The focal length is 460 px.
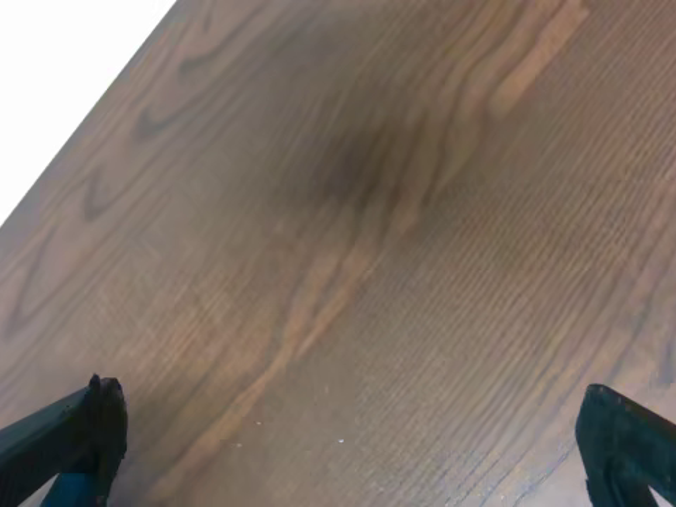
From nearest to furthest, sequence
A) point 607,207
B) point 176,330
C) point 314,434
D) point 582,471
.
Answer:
point 582,471 < point 607,207 < point 314,434 < point 176,330

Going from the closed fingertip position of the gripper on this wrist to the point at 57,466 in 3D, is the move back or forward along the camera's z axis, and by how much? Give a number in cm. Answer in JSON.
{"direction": "back", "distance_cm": 1.9}

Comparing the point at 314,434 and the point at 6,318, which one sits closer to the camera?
the point at 314,434

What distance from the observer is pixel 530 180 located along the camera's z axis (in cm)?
30.1

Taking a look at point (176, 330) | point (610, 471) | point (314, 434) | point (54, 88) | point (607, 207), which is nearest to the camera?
point (610, 471)

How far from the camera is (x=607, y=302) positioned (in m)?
0.269

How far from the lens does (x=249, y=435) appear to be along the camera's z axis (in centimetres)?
33.6

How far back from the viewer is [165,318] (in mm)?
386

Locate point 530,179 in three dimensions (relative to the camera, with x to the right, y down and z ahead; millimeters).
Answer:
(129, -50, 302)

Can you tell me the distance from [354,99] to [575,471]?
0.298m

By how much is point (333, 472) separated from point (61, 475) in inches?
9.96

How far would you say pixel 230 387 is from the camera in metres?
0.350

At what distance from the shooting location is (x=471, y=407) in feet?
0.935

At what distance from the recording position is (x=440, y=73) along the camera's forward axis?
0.342 m

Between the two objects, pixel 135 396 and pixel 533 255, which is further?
pixel 135 396

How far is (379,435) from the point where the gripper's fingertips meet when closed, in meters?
0.226

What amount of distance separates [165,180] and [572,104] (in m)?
0.337

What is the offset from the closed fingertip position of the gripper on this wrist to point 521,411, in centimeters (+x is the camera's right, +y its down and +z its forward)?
(10.9, 6.2, 17.9)

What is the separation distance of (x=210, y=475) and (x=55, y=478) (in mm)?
289

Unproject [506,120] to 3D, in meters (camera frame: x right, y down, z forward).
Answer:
(0.118, -0.093, 0.316)

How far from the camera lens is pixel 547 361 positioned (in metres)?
0.275

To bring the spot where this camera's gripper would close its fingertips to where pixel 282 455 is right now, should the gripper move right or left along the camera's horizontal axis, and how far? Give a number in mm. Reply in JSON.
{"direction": "left", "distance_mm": 42}

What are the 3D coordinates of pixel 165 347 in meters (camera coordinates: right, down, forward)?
(-0.142, 0.077, 0.380)

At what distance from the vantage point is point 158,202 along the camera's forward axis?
1.364 feet

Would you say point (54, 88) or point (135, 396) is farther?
point (54, 88)

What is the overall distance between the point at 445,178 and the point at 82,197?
0.352 m

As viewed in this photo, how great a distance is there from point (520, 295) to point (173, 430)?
0.278 m
